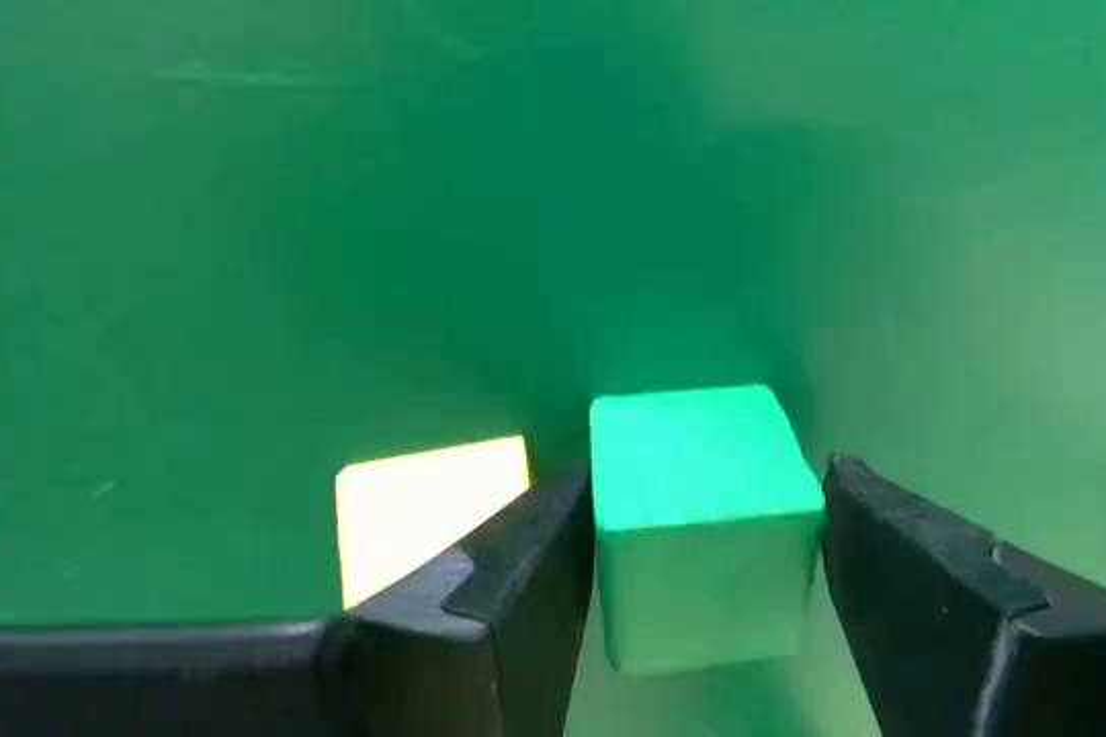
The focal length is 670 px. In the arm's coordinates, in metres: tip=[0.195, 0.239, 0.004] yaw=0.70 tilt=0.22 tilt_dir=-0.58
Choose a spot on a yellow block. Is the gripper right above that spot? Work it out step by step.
Yellow block: at (433, 510)
Going straight down, the gripper lands at: (714, 481)
Gap right in the picture ≈ -0.046 m
Gap up in the picture ≈ -0.003 m
Picture right, in the arm's axes = (cos(yaw), sin(yaw)) = (cos(0.70), sin(0.70)) = (0.765, 0.644)
Picture up, in the arm's axes = (-sin(yaw), cos(yaw)) = (-0.644, 0.765)
Move = gap right · picture right + gap up · picture up = -0.046 · (0.765, 0.644) + (-0.003) · (-0.644, 0.765) = (-0.033, -0.032) m
New position = tip + move = (0.195, 0.239) + (-0.033, -0.032) = (0.162, 0.207) m
Length of the move = √((-0.033)² + (-0.032)²) = 0.046 m
Lined up (within 0.02 m)? 0.046 ≥ 0.02, so no
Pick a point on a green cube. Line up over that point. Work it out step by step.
Green cube: at (703, 510)
Going straight down, the gripper lands at: (714, 481)
Gap right in the picture ≈ -0.004 m
Gap up in the picture ≈ 0.010 m, ignoring height (the point only appears below the landing spot because of the viewpoint)
Picture right, in the arm's axes = (cos(yaw), sin(yaw)) = (cos(0.70), sin(0.70)) = (0.765, 0.644)
Picture up, in the arm's axes = (-sin(yaw), cos(yaw)) = (-0.644, 0.765)
Move = gap right · picture right + gap up · picture up = -0.004 · (0.765, 0.644) + 0.010 · (-0.644, 0.765) = (-0.010, 0.005) m
New position = tip + move = (0.195, 0.239) + (-0.010, 0.005) = (0.185, 0.244) m
Length of the move = √((-0.010)² + 0.005²) = 0.011 m
Lined up before moving (within 0.02 m)? 0.011 < 0.02, so yes
